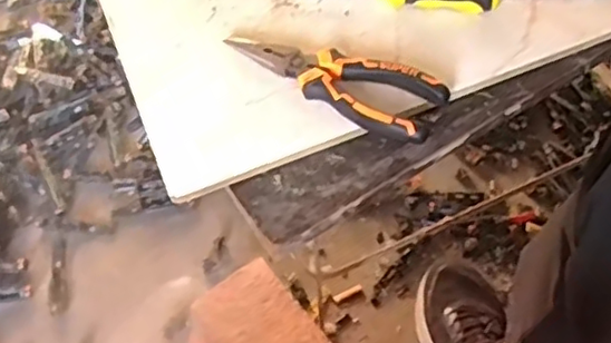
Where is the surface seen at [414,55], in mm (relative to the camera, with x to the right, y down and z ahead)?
(74, -79, 475)

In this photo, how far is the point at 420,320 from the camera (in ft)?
2.64

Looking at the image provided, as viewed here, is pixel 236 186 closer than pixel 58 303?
Yes

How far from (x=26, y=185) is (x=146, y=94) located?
535 millimetres

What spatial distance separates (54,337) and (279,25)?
1.743ft

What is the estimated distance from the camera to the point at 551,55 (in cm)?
47.4

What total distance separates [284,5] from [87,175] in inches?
21.13

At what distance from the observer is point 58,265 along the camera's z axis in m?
0.88

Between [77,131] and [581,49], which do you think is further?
[77,131]

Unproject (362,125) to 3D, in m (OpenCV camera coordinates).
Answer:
(0.036, -0.029, 0.445)

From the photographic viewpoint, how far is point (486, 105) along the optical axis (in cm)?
47.0

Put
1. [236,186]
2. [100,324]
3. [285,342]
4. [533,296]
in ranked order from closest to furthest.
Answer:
1. [236,186]
2. [533,296]
3. [285,342]
4. [100,324]

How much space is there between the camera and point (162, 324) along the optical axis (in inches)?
33.00

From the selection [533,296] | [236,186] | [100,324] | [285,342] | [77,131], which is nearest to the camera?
[236,186]

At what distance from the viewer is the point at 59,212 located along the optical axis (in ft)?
3.04

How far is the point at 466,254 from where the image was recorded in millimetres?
861

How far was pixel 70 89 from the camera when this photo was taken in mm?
991

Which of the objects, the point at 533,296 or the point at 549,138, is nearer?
the point at 533,296

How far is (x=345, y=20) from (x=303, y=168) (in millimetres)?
120

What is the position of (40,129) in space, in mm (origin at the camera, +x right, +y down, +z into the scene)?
(-362, -57, 966)

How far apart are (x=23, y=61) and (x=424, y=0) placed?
0.70m

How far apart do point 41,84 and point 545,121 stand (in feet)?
2.27

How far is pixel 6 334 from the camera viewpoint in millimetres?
838
